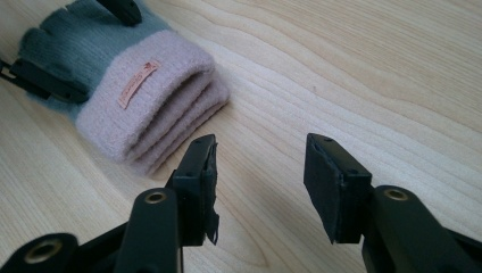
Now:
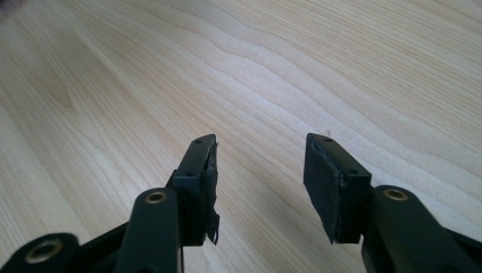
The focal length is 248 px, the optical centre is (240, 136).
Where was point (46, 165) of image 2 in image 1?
[50, 135]
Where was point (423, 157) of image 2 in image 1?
[397, 103]
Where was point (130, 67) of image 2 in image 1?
hidden
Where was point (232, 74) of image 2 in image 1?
[224, 44]
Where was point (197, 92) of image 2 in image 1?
hidden
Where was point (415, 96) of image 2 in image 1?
[388, 53]
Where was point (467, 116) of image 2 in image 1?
[433, 67]
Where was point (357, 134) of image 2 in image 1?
[340, 88]
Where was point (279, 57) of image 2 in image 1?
[266, 27]
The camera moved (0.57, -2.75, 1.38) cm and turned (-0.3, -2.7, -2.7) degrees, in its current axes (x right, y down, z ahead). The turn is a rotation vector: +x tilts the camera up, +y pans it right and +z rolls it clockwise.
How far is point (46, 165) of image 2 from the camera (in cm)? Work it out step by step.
Same point in image 1: (50, 135)
Lens distortion: small
Without the rotation = (50, 135) rotated by (0.3, 2.7, 2.7) degrees = (68, 125)
Disparity in y = 125 - 165 = -40 px
Pixels from centre = 125 - 136 = -11 px
Depth = (focal length * move down - pixels from centre * move ahead) / disparity = (248 * (-2.75) - (-11) * 1.38) / (-40) = (-682 - (-15.18)) / (-40) = -666.82 / (-40) = 16.7 cm
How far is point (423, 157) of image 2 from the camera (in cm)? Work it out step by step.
Same point in image 1: (397, 103)
Lens distortion: small
Without the rotation = (397, 103) rotated by (0.3, 2.7, 2.7) degrees = (415, 109)
Disparity in y = 109 - 157 = -48 px
Pixels from centre = 109 - 136 = -27 px
Depth = (focal length * move down - pixels from centre * move ahead) / disparity = (248 * (-2.75) - (-27) * 1.38) / (-48) = (-682 - (-37.26)) / (-48) = -644.74 / (-48) = 13.4 cm
